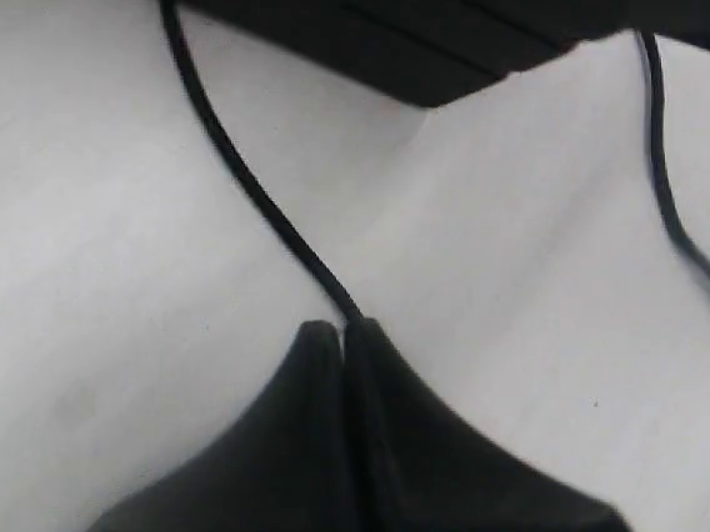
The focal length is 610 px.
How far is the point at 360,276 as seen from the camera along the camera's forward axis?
0.957 feet

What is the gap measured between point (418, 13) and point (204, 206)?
11.8 centimetres

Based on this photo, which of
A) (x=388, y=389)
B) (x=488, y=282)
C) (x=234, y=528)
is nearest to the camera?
(x=234, y=528)

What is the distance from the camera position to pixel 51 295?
23.7 centimetres

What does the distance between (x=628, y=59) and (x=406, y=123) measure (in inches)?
6.69

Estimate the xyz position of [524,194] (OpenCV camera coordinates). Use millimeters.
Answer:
(92, -39, 337)

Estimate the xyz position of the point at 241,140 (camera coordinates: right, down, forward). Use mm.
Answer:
(-51, -57, 273)

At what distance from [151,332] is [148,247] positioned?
35mm

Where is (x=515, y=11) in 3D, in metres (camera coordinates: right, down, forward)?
(0.055, -0.088, 0.210)

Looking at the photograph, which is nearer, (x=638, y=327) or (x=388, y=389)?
(x=388, y=389)

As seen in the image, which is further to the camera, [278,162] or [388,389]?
[278,162]

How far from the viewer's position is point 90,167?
0.807 feet

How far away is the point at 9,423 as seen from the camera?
22.8 cm

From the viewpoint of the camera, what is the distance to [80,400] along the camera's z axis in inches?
9.40

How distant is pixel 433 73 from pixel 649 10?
0.337ft

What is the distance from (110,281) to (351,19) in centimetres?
14.3

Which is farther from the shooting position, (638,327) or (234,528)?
(638,327)

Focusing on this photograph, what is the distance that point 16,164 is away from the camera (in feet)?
0.773

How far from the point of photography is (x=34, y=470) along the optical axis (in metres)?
0.231

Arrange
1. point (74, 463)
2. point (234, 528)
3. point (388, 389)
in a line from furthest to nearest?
point (74, 463) → point (388, 389) → point (234, 528)

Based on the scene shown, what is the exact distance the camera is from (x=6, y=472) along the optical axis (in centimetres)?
22.7

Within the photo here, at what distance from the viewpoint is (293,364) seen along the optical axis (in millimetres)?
97

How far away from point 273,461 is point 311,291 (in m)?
0.211
